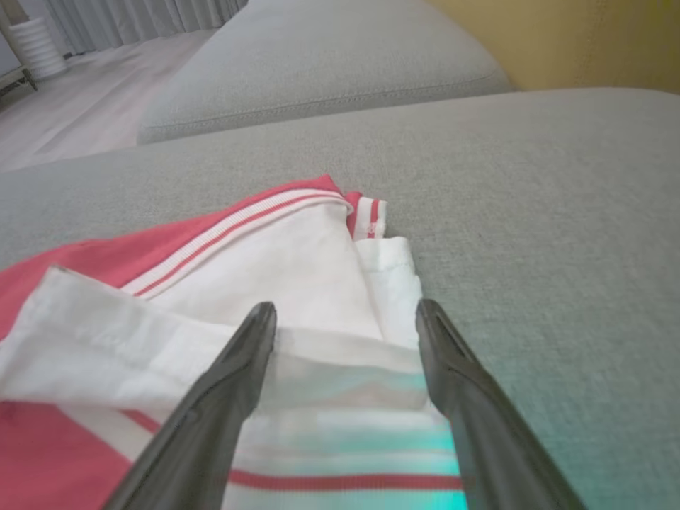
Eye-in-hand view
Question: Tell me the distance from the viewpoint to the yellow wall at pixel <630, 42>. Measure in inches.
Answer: Maybe 15.5 in.

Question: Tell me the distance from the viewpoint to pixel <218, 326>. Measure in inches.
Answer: Maybe 4.7 in.

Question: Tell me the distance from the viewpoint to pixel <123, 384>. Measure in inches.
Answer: Maybe 4.1 in.

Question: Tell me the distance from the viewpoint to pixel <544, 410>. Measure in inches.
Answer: Maybe 4.2 in.

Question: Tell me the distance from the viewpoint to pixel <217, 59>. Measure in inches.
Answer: Maybe 23.2 in.

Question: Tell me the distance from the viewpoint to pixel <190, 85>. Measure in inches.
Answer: Maybe 21.2 in.

